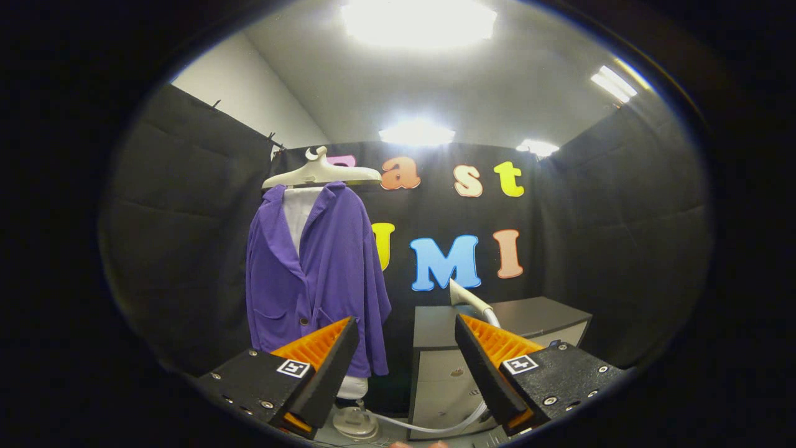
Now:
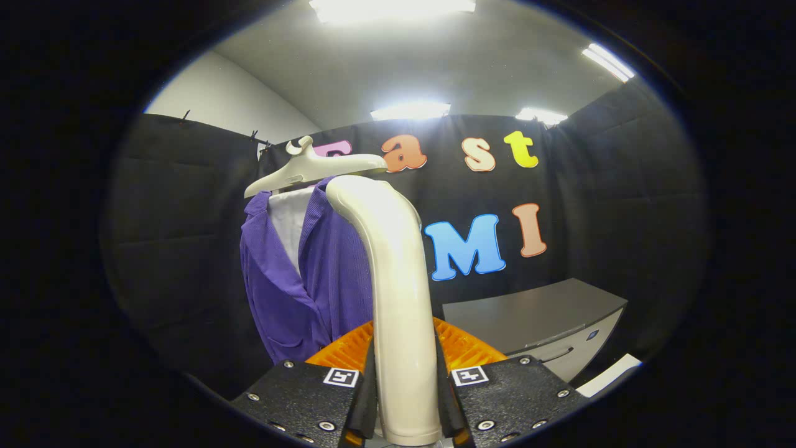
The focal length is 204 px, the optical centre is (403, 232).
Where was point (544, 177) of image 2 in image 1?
[527, 206]
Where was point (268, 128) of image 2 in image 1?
[285, 133]
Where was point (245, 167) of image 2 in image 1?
[259, 165]
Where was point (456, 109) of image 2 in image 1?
[454, 138]
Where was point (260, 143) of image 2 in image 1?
[275, 145]
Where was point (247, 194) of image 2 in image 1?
[265, 185]
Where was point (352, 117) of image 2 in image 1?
[361, 135]
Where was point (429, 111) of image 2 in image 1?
[430, 137]
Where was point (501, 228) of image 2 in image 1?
[481, 250]
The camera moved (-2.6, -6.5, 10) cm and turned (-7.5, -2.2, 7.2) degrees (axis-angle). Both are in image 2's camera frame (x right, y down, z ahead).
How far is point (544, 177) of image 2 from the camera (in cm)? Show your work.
In image 1: (527, 206)
Lens distortion: too large to triangulate
Depth ≈ 89.8 cm
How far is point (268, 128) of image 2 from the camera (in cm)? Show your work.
In image 1: (285, 133)
Lens distortion: too large to triangulate
Depth ≈ 147.6 cm
